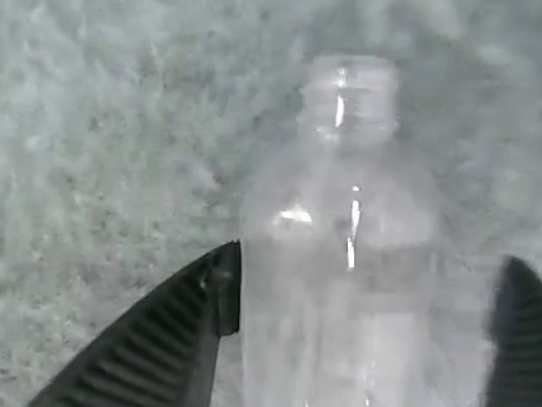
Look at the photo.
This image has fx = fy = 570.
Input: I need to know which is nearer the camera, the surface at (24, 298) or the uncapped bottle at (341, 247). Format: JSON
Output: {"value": "uncapped bottle at (341, 247)"}
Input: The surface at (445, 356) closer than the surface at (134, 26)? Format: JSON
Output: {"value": false}
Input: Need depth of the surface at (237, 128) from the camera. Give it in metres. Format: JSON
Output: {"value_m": 0.136}
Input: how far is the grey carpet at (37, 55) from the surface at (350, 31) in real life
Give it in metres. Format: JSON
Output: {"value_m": 0.070}
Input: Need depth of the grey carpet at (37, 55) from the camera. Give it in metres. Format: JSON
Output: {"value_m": 0.129}
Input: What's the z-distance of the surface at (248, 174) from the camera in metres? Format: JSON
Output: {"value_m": 0.141}
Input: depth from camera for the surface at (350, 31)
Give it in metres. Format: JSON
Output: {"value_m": 0.127}
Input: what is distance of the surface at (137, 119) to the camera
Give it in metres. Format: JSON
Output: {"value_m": 0.135}
